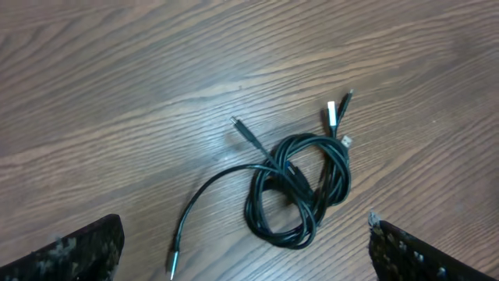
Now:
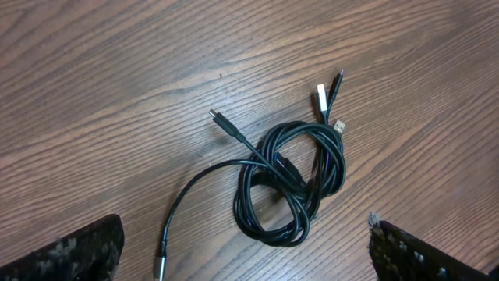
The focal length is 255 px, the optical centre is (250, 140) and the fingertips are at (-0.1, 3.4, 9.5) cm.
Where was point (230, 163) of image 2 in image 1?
[245, 167]
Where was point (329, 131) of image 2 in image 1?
[337, 144]
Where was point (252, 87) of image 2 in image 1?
[268, 100]
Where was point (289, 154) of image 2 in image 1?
[299, 163]
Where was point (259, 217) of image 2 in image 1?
[268, 220]
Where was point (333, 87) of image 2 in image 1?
[342, 105]
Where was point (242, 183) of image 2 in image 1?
[254, 187]
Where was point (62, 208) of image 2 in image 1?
[88, 199]
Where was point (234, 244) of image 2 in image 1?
[242, 245]
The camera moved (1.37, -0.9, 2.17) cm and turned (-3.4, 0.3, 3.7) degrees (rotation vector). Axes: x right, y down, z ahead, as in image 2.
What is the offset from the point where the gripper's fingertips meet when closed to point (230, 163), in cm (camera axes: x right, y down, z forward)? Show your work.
Match in image 1: (245, 167)
Lens distortion: small
With the camera's turn undone = (245, 167) rotated by (3.4, -0.3, -3.7) degrees = (245, 152)
Shift in x = 245 - 230 = 15 px
Pixels from centre = 245 - 250 = -5 px
Depth = (focal length · move right - pixels from centre · move ahead) / shift = (255 · 1.37 - (-5) · 2.17) / 15 = (349.35 - (-10.85)) / 15 = 360.2 / 15 = 24.0 cm
Right of the camera = (x - centre x) · depth / focal length = (230 - 250) · 24.0 / 255 = -1.9 cm
Down from the camera = (y - centre y) · depth / focal length = (163 - 140) · 24.0 / 255 = 2.2 cm
From the fingertips = (right, down, depth) - fingertips = (-1.9, 2.2, 24.0) - (-0.1, 3.4, 9.5) = (-1.8, -1.2, 14.5) cm
Would closing now pinch that exact spot? no
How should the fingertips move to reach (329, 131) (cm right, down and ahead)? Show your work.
Match in image 1: (337, 144)
Lens distortion: small
With the camera's turn undone = (337, 144) rotated by (3.4, -0.3, -3.7) degrees = (335, 123)
Shift in y = 123 - 131 = -8 px, too small to triangulate
Depth by eye ≈ 26.5 cm
Right of the camera = (x - centre x) · depth / focal length = (329 - 250) · 26.5 / 255 = 8.2 cm
Down from the camera = (y - centre y) · depth / focal length = (131 - 140) · 26.5 / 255 = -0.9 cm
From the fingertips = (right, down, depth) - fingertips = (8.2, -0.9, 26.5) - (-0.1, 3.4, 9.5) = (8.3, -4.3, 17.0) cm
Would closing now pinch that exact spot? no
